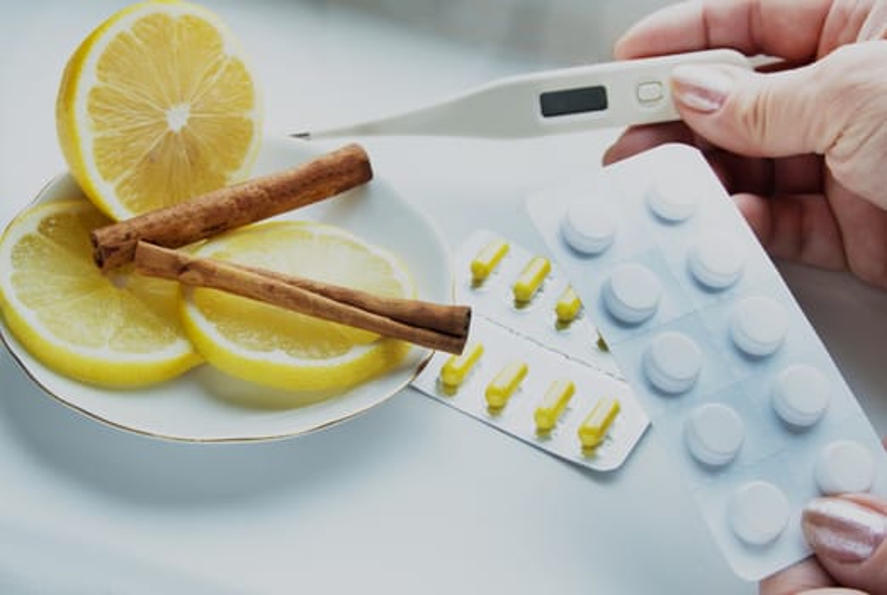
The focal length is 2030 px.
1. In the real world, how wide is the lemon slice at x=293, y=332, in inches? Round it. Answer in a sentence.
For the lemon slice at x=293, y=332, the width is 2 in.
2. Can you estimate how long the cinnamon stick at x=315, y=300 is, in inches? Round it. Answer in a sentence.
The length of the cinnamon stick at x=315, y=300 is about 3 in.
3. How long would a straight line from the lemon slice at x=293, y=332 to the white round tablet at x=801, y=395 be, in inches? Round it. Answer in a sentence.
Taking depth into account, the lemon slice at x=293, y=332 and the white round tablet at x=801, y=395 are 5 in apart.
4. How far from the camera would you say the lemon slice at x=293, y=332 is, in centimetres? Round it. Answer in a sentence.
The lemon slice at x=293, y=332 lies at roughly 48 cm from the camera.
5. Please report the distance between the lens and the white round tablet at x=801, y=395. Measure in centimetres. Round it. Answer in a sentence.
The camera sees the white round tablet at x=801, y=395 at a depth of 47 cm.
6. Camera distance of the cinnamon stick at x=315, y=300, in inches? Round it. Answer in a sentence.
The cinnamon stick at x=315, y=300 lies at roughly 19 in from the camera.
